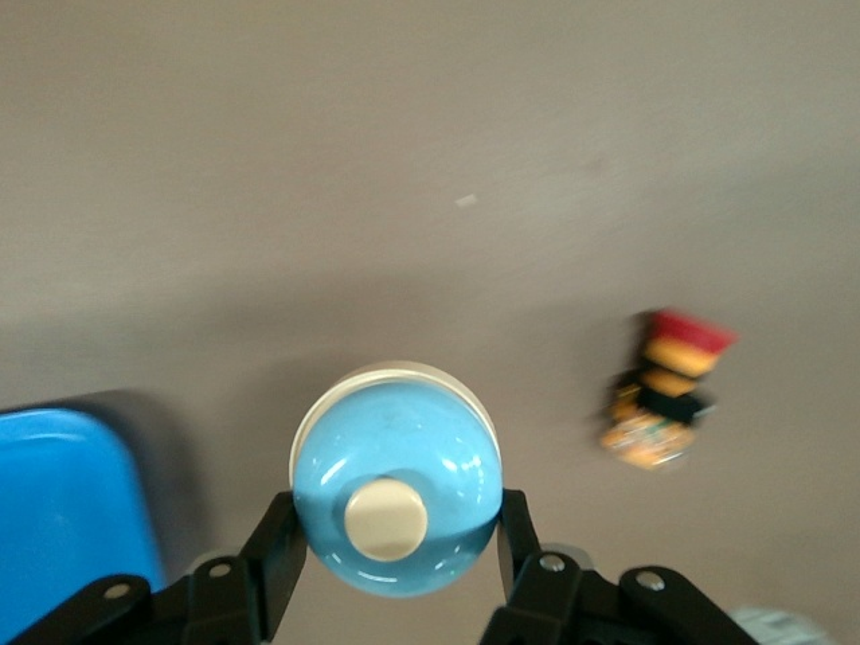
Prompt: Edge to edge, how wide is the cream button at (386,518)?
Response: 20 mm, roughly.

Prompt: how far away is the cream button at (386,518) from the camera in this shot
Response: It's roughly 125 mm from the lens.

